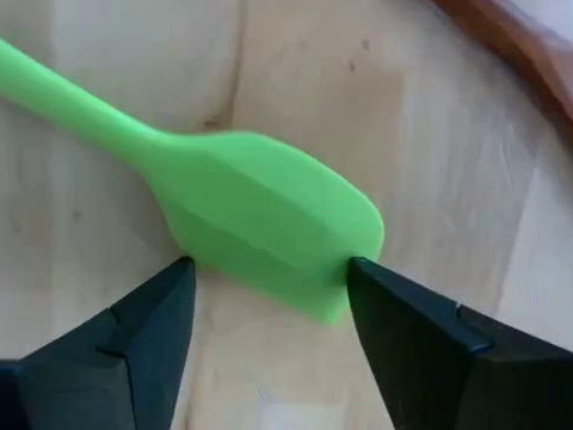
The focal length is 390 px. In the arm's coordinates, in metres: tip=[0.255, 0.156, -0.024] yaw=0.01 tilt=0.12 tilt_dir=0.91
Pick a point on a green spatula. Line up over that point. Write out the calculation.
Green spatula: at (257, 227)
Where the gripper would land: (279, 279)
Gap right in the image ~ -0.009 m
Gap up in the image ~ 0.021 m
Image right, in the arm's axes = (cos(yaw), sin(yaw)) = (cos(0.01), sin(0.01)) = (1.000, 0.010)
Image up, in the arm's axes = (-sin(yaw), cos(yaw)) = (-0.010, 1.000)
Move = gap right * image right + gap up * image up = -0.009 * (1.000, 0.010) + 0.021 * (-0.010, 1.000) = (-0.009, 0.021) m
New position = tip + move = (0.255, 0.156) + (-0.009, 0.021) = (0.246, 0.177) m
Distance to move = sqrt((-0.009)**2 + 0.021**2) = 0.023 m
Already lined up (within 0.02 m)? 0.023 >= 0.02, so no
